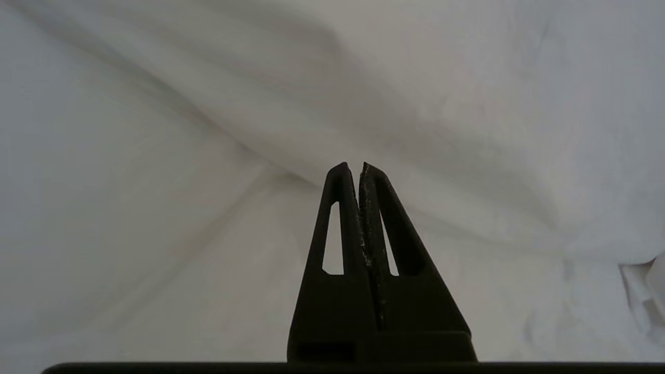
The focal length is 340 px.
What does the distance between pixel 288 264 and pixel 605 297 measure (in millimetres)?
346

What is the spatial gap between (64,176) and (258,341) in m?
0.125

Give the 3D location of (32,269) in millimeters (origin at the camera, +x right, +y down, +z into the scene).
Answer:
(-129, 35, 145)

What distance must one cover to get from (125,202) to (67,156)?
1.33 inches

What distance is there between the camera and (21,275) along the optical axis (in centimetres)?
14.3

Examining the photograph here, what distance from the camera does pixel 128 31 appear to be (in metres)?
0.162

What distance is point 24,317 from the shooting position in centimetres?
14.0

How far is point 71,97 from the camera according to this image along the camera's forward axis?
16.9cm

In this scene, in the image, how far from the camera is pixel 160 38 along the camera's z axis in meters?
0.167

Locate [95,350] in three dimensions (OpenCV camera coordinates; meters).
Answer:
(-0.104, 0.070, 0.147)

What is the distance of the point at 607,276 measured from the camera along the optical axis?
0.353 m

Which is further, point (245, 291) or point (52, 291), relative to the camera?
point (245, 291)

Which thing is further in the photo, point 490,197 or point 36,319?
point 490,197

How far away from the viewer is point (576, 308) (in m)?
0.318

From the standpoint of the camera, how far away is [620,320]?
0.343m

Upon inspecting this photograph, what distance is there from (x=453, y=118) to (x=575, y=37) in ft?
0.275

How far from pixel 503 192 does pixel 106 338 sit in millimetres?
237

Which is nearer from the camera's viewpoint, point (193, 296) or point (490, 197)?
point (193, 296)

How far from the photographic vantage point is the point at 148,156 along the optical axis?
0.179 m

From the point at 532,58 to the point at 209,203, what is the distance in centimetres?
19.9

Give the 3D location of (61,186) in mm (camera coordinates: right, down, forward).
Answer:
(-127, -1, 157)
